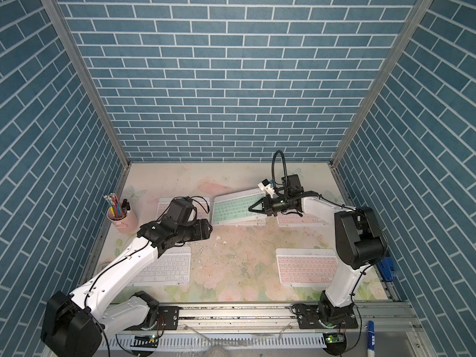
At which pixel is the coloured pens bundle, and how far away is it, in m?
(118, 211), 0.884 m
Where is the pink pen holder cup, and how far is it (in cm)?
(128, 224), 90.8 cm
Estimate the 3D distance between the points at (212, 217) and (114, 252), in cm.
43.3
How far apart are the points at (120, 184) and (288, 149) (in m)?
0.945
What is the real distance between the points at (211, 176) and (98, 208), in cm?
55.3
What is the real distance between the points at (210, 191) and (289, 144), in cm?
49.5
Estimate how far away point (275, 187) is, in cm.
89.3
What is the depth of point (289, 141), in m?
1.173
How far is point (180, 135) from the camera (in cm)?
114.8
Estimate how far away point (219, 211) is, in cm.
96.8
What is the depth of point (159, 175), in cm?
118.1
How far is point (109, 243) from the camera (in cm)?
93.3
